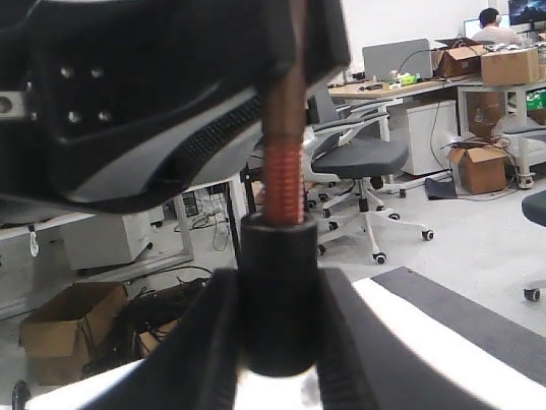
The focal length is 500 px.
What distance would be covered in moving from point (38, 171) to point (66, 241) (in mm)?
3101

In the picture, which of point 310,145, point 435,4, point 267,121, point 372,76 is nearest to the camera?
point 267,121

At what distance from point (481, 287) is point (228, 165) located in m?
2.22

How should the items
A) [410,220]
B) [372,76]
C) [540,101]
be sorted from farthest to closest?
[372,76] > [540,101] > [410,220]

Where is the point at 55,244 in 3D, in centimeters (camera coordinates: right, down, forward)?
(-153.7, 27.6, 358.6)

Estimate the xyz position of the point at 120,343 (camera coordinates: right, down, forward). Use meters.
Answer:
(-0.603, 0.543, 2.034)

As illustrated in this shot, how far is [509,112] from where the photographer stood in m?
3.25

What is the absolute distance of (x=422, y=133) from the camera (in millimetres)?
3502

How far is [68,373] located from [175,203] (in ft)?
4.05

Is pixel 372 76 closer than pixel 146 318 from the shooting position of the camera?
No

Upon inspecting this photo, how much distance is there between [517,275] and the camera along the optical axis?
2.20 meters

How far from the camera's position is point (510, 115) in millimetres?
3242

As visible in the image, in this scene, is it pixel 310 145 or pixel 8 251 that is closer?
pixel 310 145

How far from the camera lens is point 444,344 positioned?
2.059 feet

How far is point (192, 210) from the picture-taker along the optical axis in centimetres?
357.5

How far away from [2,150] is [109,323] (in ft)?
7.04

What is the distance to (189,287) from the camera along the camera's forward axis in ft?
7.38

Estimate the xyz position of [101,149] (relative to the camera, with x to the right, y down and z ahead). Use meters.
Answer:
(-0.043, -0.014, 0.124)

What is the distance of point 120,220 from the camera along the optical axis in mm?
2936

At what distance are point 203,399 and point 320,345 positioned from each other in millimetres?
44

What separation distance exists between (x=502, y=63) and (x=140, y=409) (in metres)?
3.43

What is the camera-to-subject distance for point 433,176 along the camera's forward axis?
3.55 meters
